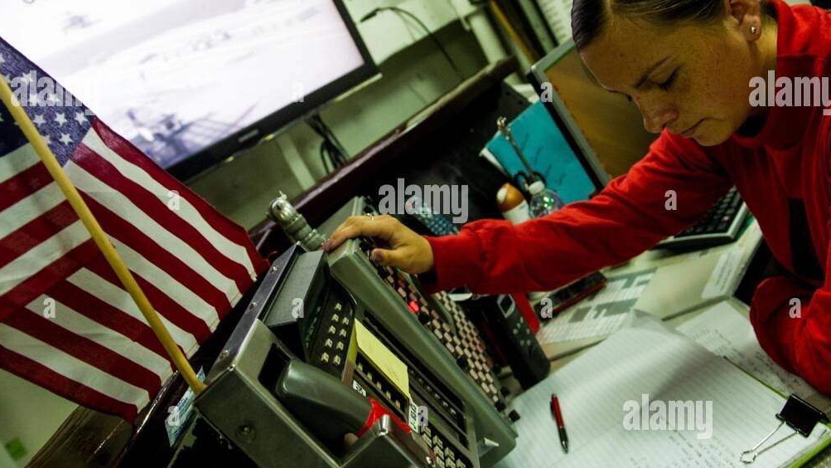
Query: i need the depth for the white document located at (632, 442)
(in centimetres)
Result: 77 centimetres
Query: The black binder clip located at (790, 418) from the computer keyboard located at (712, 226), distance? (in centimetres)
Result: 48 centimetres
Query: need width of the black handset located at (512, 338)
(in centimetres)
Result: 5 centimetres
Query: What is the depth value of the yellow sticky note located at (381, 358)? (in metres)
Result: 0.70 metres
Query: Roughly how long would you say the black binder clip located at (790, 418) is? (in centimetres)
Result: 8 centimetres
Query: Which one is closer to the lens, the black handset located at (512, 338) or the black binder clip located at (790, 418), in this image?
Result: the black binder clip
